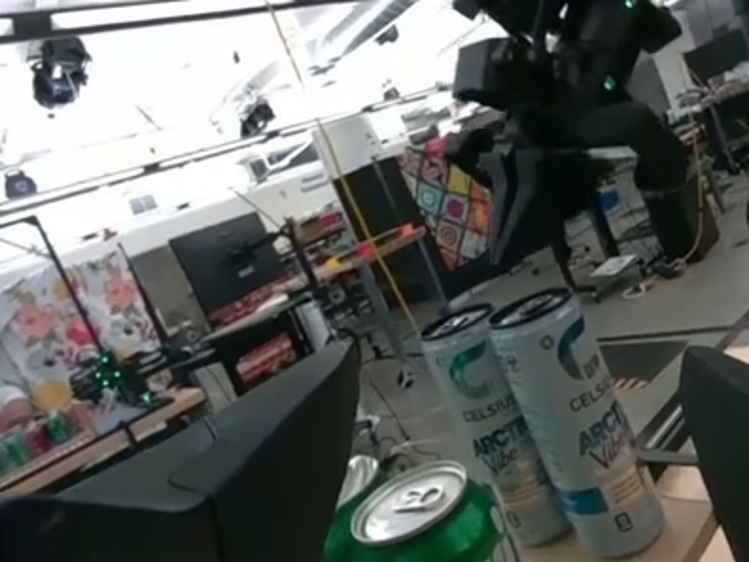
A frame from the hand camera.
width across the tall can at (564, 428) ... 2.0 inches
